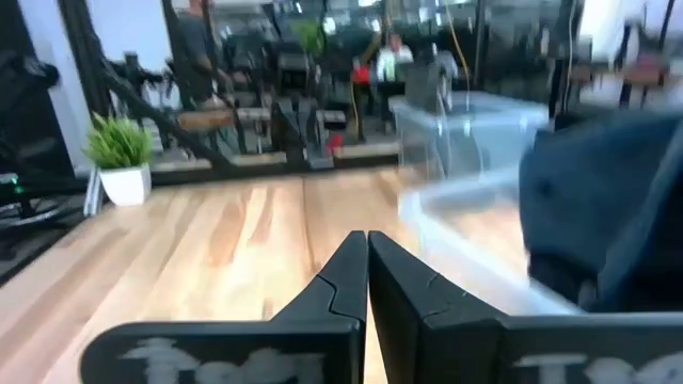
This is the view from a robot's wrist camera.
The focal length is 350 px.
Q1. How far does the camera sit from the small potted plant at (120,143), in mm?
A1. 601 mm

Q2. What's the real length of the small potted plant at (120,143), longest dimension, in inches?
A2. 6.1 in

